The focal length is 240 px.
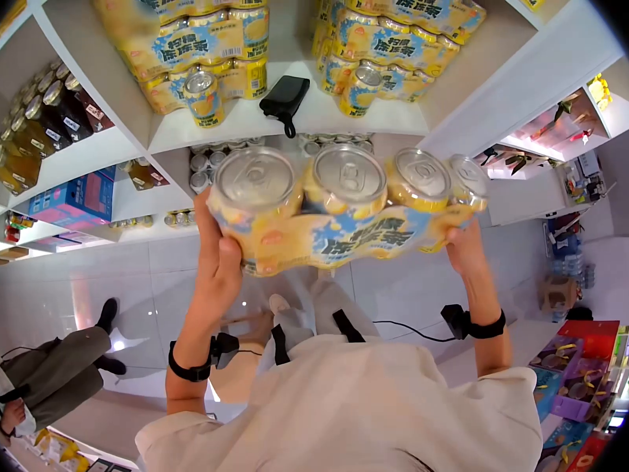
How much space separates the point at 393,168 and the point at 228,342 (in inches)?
11.63

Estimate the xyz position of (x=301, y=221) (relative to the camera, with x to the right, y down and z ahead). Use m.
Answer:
(-0.009, -0.010, 0.160)

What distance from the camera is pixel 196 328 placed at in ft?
0.695

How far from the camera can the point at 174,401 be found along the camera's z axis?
254 millimetres

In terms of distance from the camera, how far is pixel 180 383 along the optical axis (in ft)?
0.855

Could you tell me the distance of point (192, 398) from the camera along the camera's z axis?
0.270 metres

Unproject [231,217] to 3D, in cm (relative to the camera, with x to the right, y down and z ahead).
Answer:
(-5.1, -1.2, 14.3)

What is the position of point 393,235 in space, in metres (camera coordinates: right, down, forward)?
(0.071, 0.000, 0.207)

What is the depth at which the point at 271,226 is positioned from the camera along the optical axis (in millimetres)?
151

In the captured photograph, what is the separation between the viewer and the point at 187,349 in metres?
0.229

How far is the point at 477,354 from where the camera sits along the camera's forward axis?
299 millimetres

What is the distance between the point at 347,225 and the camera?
0.166m

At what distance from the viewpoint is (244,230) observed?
146 millimetres
